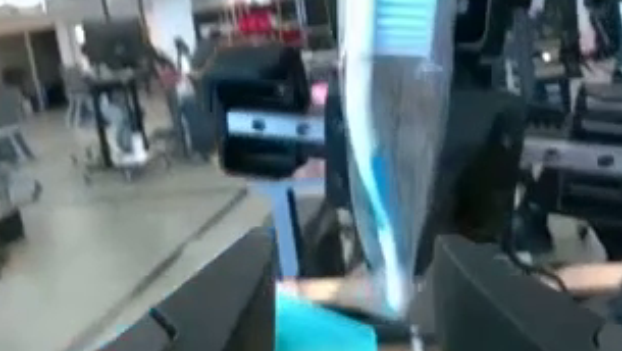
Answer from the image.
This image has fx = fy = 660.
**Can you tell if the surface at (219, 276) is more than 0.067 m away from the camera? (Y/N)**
Y.

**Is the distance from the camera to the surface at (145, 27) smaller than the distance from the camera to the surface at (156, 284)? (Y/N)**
N.

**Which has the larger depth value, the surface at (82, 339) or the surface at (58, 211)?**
The surface at (58, 211).

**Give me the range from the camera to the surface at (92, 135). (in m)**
5.73 m.

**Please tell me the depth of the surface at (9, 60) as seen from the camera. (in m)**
5.45 m.

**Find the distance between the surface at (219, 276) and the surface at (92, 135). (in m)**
5.96 m.

